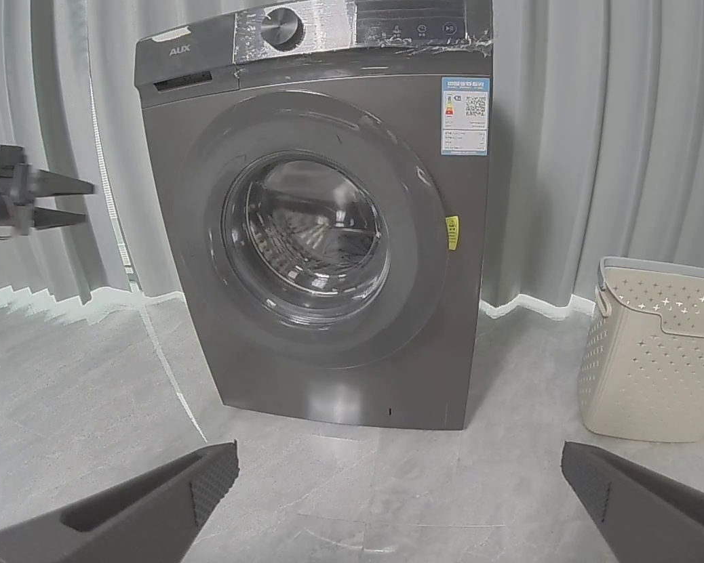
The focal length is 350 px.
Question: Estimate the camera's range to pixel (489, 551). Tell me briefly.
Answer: The distance between the lens and pixel (489, 551) is 19.4 inches.

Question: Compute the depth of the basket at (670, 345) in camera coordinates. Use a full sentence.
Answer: The photo places the basket at (670, 345) at a depth of 19.6 inches.

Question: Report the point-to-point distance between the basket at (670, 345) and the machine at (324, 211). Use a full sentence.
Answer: The straight-line distance between the basket at (670, 345) and the machine at (324, 211) is 28.0 inches.

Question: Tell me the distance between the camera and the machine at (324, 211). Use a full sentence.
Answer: The machine at (324, 211) has a depth from the camera of 25.5 inches.

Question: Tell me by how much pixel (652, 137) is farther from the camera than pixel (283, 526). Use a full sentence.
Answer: Pixel (652, 137) is farther from the camera than pixel (283, 526) by 8.5 inches.

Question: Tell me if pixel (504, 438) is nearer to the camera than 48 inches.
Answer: Yes

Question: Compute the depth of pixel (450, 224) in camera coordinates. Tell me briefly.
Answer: The photo places pixel (450, 224) at a depth of 20.6 inches.

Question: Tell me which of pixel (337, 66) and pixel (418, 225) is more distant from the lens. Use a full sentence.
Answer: Between pixel (337, 66) and pixel (418, 225), the greater distance from the camera belongs to pixel (418, 225).

